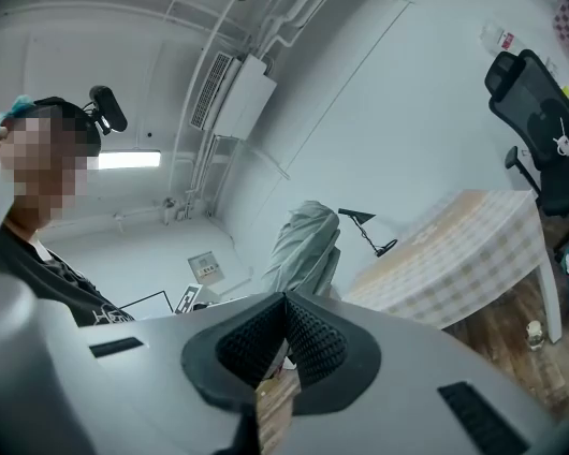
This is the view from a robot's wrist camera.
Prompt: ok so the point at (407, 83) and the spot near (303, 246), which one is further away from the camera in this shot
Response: the point at (407, 83)

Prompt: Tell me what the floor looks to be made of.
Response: The floor seems to be made of wood or a wood-look laminate.

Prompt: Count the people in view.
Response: There is one person in view.

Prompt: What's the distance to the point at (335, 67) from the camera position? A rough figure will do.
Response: about 1.2 m

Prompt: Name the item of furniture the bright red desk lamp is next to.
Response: The lamp is black, not red; it's by the table.

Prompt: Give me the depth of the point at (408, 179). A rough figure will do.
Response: about 1.2 m

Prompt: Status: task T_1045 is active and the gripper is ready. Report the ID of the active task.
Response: T_1045

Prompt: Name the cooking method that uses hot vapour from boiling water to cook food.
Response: Steaming

